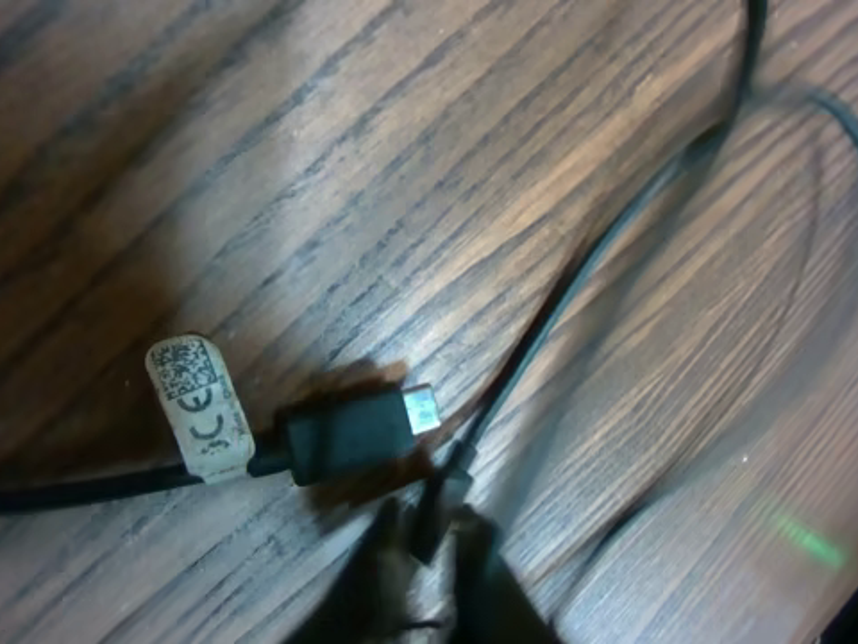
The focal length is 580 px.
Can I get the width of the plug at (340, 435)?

1.3 centimetres.

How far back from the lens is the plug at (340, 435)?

9.9 centimetres.

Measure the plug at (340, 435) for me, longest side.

3.5 centimetres.

